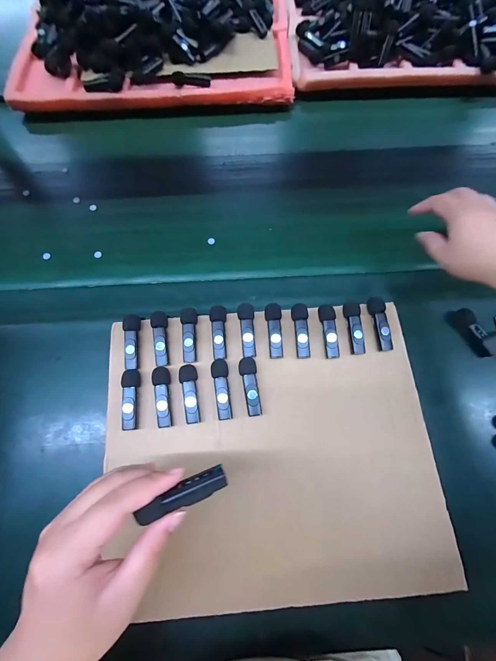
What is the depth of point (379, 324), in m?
0.338
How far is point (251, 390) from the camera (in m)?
0.316
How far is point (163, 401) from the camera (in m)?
0.314
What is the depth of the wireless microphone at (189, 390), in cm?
32.4
